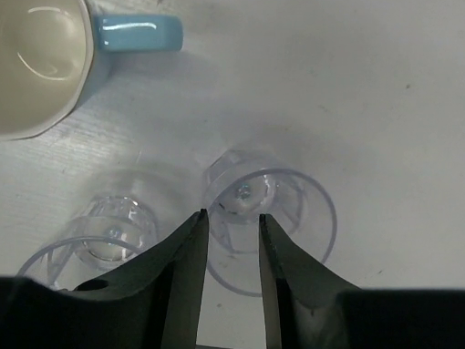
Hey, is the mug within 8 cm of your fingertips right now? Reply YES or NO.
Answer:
NO
